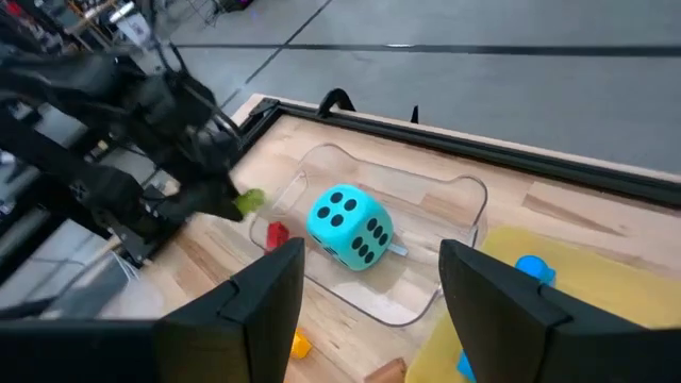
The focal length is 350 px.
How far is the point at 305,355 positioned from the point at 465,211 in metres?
0.27

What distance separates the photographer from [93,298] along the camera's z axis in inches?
24.55

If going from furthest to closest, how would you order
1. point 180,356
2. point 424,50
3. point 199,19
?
1. point 199,19
2. point 424,50
3. point 180,356

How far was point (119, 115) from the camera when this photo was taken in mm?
410

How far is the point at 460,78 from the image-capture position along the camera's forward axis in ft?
6.23

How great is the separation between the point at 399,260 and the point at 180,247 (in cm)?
43.3

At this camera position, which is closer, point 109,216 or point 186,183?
point 186,183

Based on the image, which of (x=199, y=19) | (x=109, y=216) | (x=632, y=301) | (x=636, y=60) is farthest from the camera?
(x=199, y=19)

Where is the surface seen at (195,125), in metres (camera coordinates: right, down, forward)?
(-0.177, -0.083, 0.420)

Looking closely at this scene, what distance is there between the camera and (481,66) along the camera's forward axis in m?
1.89

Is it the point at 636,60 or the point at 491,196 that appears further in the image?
the point at 636,60

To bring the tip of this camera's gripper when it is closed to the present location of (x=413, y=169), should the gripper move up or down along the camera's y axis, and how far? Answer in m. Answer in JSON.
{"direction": "up", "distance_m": 0.054}

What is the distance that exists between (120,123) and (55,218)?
26.65 inches

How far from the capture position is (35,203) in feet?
2.84

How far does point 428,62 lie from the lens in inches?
83.24

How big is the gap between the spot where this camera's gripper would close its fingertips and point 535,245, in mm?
281

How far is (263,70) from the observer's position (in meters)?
3.07

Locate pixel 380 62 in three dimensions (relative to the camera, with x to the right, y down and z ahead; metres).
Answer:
(0.266, -0.887, 2.342)

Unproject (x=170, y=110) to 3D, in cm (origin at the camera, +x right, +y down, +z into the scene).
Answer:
(-19.8, -9.7, 40.1)

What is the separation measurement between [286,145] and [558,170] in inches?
18.83

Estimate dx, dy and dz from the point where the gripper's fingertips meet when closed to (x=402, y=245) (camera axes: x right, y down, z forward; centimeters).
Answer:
(7.0, 4.9, 34.4)

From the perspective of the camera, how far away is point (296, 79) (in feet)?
8.84

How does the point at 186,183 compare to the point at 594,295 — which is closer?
the point at 594,295

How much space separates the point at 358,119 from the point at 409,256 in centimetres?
30.1

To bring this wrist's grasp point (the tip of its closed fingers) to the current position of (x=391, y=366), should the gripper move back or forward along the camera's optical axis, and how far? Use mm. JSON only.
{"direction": "forward", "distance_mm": 234}

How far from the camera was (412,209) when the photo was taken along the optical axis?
48.2cm

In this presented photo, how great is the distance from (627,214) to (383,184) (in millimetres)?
294
